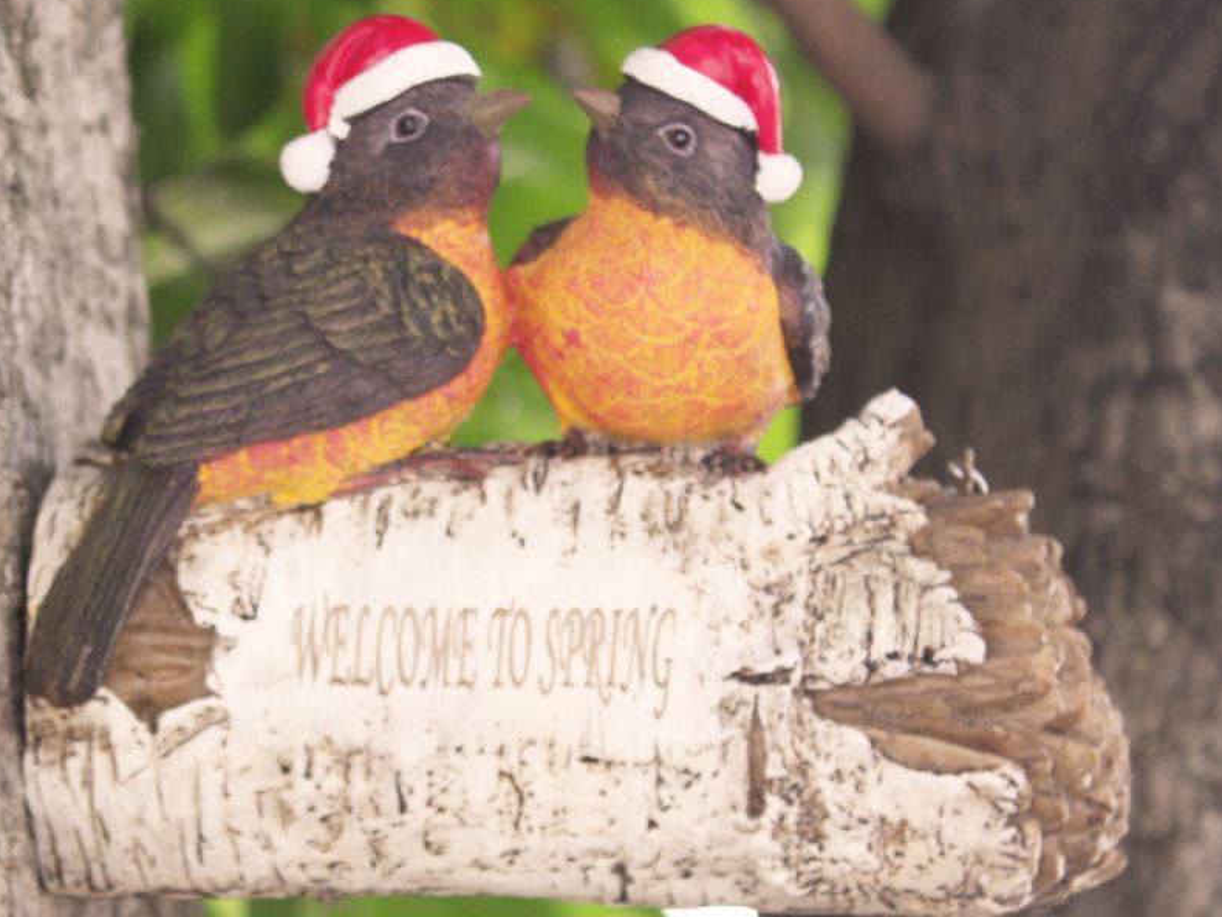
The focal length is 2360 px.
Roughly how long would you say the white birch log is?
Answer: A ruler laid along the white birch log would read about 18.8 centimetres.
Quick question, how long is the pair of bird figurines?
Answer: The estimate for the length of the pair of bird figurines is 16.0 centimetres.
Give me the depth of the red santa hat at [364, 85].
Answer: The red santa hat at [364, 85] has a depth from the camera of 43.9 centimetres.
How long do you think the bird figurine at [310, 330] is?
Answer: Taking its longest dimension, the bird figurine at [310, 330] measures about 14.0 centimetres.
